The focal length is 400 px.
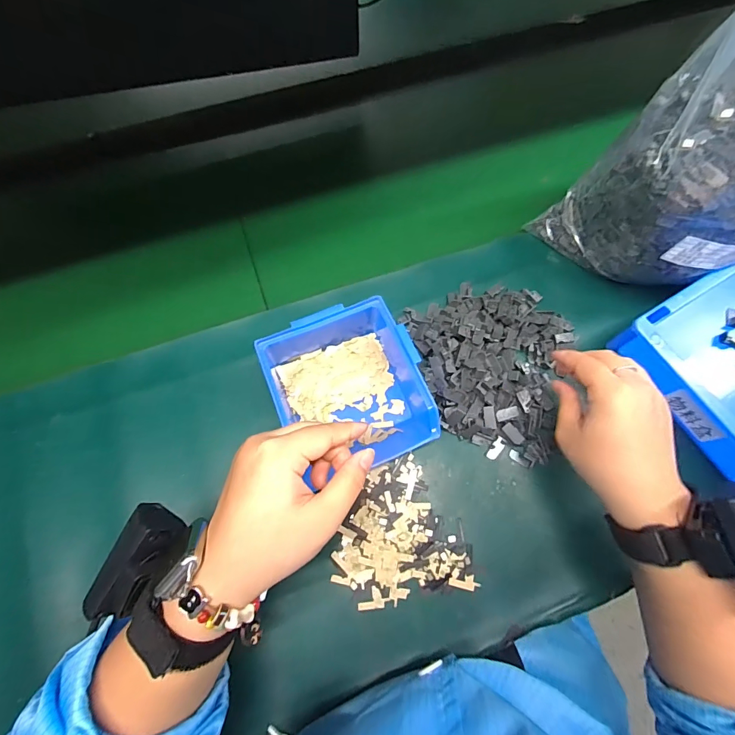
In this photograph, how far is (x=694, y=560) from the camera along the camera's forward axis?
0.26 meters

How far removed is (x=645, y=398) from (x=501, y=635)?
22.1cm

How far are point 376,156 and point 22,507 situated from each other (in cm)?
62.4

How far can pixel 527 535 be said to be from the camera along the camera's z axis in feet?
1.18

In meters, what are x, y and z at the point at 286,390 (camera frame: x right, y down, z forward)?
(-0.078, 0.022, 0.384)

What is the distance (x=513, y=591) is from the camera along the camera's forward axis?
340 mm

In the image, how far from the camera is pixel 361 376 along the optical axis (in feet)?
1.28

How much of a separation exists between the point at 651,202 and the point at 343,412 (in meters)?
0.31

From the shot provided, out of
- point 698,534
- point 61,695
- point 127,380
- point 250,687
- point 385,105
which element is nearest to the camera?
point 61,695

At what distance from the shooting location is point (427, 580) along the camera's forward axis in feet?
1.11

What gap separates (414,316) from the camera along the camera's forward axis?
16.27 inches

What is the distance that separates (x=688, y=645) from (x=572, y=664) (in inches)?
5.27

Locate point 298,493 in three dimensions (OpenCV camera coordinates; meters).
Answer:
(-0.040, 0.073, 0.232)

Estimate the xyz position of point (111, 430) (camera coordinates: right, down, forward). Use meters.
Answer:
(-0.249, 0.061, 0.388)

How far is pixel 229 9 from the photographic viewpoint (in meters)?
0.47

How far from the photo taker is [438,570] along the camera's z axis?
1.124 ft

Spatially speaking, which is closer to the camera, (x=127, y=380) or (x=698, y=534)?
(x=698, y=534)

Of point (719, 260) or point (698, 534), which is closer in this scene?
point (698, 534)

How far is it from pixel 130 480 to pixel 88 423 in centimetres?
7.6

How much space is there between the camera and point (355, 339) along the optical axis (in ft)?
1.33

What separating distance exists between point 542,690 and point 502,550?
9.8 cm

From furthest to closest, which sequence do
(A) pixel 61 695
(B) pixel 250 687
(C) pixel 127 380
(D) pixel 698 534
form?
(C) pixel 127 380 → (B) pixel 250 687 → (D) pixel 698 534 → (A) pixel 61 695

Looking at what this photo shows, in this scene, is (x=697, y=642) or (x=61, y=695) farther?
(x=697, y=642)
